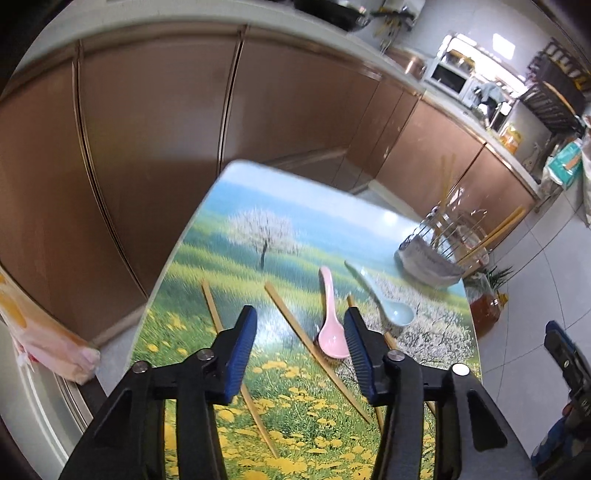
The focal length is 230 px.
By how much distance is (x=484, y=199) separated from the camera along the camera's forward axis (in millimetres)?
952

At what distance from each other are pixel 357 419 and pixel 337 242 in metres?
0.29

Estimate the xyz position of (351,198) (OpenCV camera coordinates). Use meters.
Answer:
(0.117, -0.121, 0.500)

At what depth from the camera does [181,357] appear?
21.3cm

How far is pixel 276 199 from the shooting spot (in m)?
0.42

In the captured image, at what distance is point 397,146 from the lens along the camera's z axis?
1.19m

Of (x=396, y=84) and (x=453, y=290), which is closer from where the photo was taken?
(x=453, y=290)

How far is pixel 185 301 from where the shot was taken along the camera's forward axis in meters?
0.26

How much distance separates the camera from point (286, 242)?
364mm

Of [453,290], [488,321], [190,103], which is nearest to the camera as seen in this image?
[190,103]

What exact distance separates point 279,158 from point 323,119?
17.7 cm

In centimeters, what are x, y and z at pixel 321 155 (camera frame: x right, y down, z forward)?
(7.2, -32.4, 72.0)

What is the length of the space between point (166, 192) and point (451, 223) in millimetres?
534

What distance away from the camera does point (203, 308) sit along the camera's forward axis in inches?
10.18

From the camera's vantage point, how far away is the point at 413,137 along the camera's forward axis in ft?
3.60

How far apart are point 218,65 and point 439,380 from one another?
440 millimetres

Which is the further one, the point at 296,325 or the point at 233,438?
the point at 296,325

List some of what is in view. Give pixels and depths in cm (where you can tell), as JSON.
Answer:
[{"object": "wire basket", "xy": [436, 254]}, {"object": "pale blue spoon", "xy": [384, 301], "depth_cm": 33.6}, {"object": "glossy pink spoon", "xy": [330, 325], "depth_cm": 28.5}]
